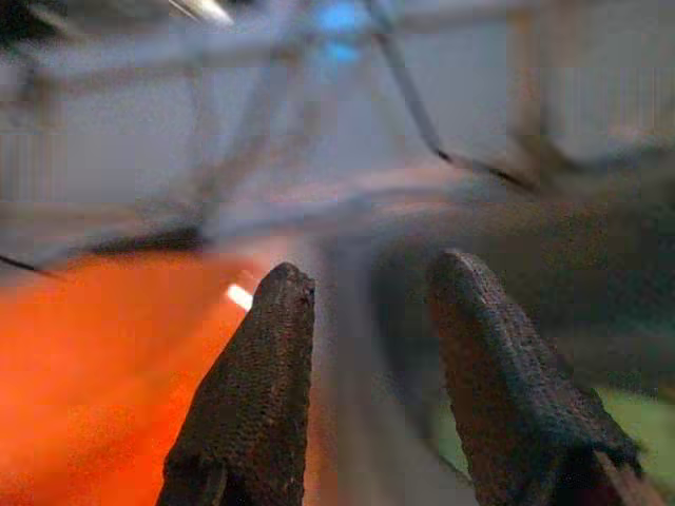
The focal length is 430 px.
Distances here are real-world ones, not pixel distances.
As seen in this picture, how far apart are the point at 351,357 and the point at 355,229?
23.1cm

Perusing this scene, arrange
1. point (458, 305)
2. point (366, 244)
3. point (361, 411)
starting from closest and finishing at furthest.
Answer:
1. point (458, 305)
2. point (361, 411)
3. point (366, 244)

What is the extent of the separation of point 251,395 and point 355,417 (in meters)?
0.150

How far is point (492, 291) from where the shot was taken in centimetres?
8.0

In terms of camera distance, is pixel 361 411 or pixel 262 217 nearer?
pixel 361 411

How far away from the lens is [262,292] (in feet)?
0.287

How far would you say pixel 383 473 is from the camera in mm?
169

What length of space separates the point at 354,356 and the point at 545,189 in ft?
1.132

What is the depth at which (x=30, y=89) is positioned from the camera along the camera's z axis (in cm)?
43.1

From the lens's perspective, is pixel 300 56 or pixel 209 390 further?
pixel 300 56

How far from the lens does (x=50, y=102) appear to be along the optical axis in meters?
0.440

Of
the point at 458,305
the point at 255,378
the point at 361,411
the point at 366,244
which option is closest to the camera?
the point at 255,378

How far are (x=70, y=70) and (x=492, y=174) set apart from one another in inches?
18.63

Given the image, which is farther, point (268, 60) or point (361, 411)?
point (268, 60)

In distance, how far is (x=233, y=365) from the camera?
67mm

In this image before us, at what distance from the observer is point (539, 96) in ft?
1.476

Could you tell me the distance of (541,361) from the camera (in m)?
0.065

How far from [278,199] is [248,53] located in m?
0.163

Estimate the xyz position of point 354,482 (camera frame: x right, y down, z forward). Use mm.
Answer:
(5, 89, 166)

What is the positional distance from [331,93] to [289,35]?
0.074 meters

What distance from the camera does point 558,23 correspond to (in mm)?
464

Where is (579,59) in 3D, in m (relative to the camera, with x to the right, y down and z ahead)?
(0.275, -0.230, 0.482)

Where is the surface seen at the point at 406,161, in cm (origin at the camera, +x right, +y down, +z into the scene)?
(7.7, -11.5, 50.8)
